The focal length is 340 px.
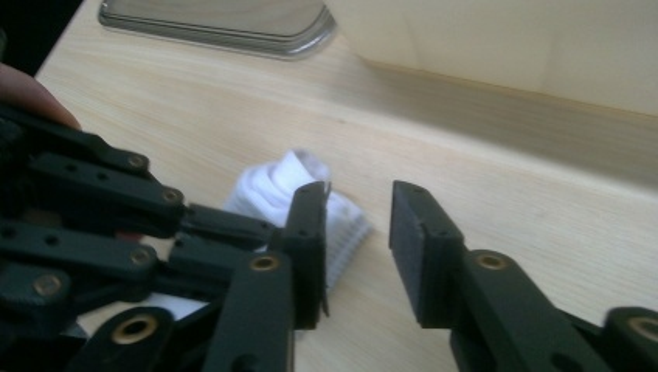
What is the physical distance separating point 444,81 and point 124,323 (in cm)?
16.8

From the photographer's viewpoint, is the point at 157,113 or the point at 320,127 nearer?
the point at 320,127

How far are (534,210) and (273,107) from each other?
15.3 cm

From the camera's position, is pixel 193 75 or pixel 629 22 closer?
pixel 629 22

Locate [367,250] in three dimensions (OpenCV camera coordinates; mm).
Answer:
(19, 32, 166)

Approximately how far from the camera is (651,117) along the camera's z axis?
0.134 m

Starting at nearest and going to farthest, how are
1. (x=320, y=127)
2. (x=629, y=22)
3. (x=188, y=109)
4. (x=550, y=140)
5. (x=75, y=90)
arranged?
1. (x=629, y=22)
2. (x=550, y=140)
3. (x=320, y=127)
4. (x=188, y=109)
5. (x=75, y=90)

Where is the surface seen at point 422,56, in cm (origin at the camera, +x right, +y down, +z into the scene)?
(4.8, -6.5, 17.0)

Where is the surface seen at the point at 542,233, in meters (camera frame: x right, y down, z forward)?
(0.088, 0.020, 0.138)

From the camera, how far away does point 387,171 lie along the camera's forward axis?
172mm

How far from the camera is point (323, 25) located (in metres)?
0.214

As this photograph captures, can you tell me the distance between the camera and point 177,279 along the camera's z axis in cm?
10.5

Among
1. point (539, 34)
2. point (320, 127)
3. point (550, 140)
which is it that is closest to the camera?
point (539, 34)

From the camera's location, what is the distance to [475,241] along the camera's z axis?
147 millimetres

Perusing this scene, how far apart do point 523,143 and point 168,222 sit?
0.501ft

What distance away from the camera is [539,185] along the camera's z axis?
143 millimetres

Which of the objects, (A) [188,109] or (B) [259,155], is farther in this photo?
(A) [188,109]

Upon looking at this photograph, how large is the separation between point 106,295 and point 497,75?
0.586 ft

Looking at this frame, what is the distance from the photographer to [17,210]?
110 millimetres

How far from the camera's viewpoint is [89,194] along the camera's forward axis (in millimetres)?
116

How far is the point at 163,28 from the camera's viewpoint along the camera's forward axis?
0.931ft

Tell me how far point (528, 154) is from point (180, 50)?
10.07 inches

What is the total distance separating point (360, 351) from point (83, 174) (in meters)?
0.133
